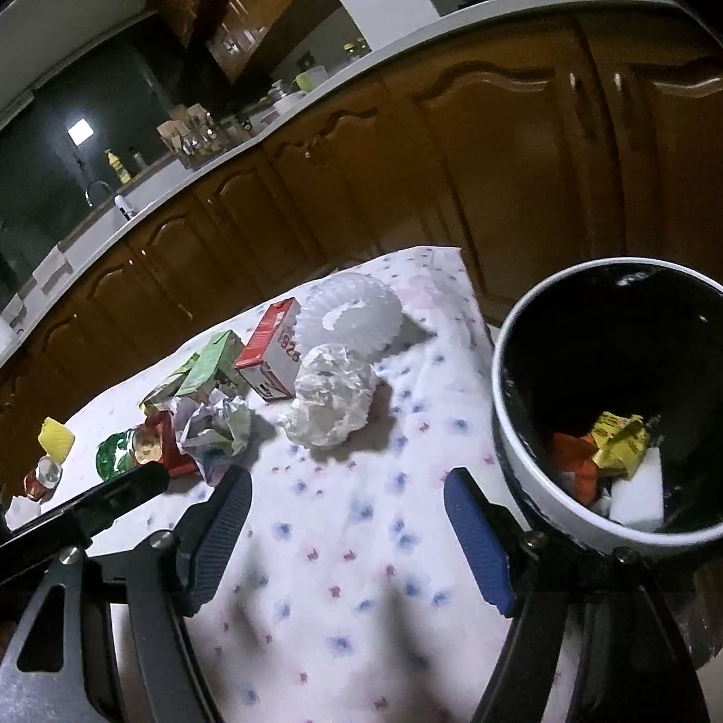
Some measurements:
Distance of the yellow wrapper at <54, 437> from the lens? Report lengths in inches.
Roughly 18.3 inches.
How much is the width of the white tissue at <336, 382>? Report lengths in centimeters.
Best guess: 4.9 centimeters.
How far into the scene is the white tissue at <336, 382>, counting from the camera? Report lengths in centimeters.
The camera is 20.8 centimeters from the white tissue at <336, 382>.
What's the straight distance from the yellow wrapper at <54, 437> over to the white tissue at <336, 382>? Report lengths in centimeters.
It comes to 61.0 centimeters.
